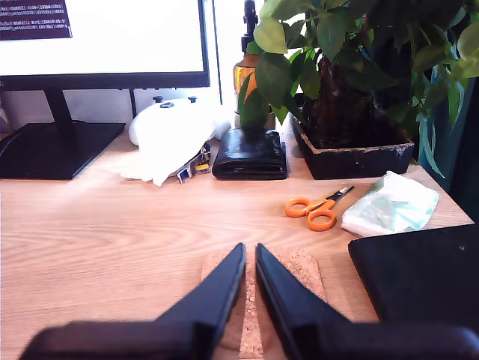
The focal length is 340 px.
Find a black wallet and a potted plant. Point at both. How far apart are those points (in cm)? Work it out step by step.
Black wallet: pixel (251, 154), depth: about 43.2 cm
Potted plant: pixel (348, 138), depth: about 46.5 cm
Difference in the image plane: about 13.4 cm
Depth difference = 46.5 - 43.2 = 3.3 cm
Distance = sqrt(difference in the image plane^2 + depth difference^2) = sqrt(13.4^2 + 3.3^2) = 13.8 cm
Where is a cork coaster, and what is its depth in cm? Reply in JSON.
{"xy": [298, 262], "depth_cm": 29.2}
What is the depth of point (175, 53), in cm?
38.9
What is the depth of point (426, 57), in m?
0.35
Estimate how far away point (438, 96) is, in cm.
36.9
